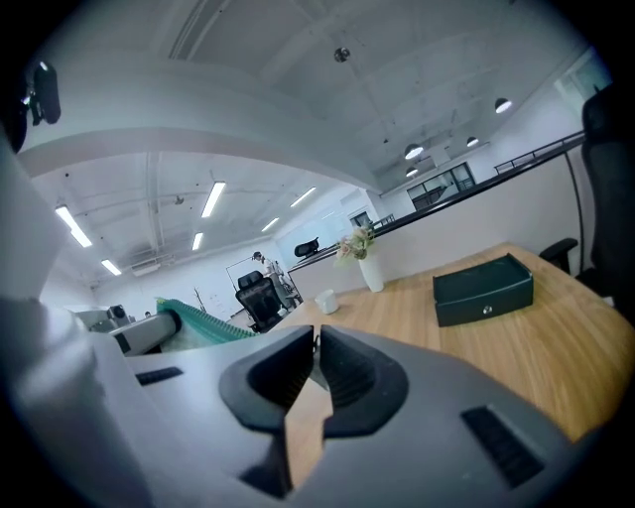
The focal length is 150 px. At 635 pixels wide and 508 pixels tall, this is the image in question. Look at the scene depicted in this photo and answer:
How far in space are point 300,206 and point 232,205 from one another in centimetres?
232.2

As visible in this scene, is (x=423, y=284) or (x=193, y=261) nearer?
(x=423, y=284)

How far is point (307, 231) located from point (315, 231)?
0.29 m

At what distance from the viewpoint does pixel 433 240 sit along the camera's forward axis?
0.55 metres

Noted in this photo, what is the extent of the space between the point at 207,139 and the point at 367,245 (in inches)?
52.41

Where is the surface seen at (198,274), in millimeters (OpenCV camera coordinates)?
(-4106, 809, 4358)

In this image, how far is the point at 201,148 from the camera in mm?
851

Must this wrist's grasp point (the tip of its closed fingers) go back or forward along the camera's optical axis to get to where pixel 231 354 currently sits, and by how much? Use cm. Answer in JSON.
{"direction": "back", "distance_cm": 4.9}

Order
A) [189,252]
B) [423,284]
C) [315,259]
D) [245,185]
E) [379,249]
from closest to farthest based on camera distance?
[423,284], [379,249], [315,259], [245,185], [189,252]

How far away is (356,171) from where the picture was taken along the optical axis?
134.65 inches

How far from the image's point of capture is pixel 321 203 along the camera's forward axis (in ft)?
16.73

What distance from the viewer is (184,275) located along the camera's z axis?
4003mm

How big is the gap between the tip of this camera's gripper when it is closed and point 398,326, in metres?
0.40

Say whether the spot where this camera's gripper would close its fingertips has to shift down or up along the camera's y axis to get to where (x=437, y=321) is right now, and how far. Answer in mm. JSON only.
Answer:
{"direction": "down", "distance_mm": 133}

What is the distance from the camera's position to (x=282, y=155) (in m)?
1.45

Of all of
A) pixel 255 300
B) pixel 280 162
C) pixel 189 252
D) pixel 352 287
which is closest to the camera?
pixel 352 287

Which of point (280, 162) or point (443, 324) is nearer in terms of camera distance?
point (443, 324)

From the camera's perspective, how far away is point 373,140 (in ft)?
12.12

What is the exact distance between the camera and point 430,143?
159.48 inches

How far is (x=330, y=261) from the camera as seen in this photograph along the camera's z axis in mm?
858

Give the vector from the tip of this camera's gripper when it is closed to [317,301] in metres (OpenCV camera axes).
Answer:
(0.006, 0.186, 0.583)

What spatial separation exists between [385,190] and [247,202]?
5.14 metres

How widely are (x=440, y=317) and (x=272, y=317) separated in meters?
1.85

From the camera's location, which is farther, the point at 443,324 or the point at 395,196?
the point at 395,196

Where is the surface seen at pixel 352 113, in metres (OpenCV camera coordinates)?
(0.783, -3.040, 2.556)

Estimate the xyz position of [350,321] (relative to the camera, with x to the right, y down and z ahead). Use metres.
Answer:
(0.128, 0.272, 0.532)

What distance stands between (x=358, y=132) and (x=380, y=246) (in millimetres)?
4094
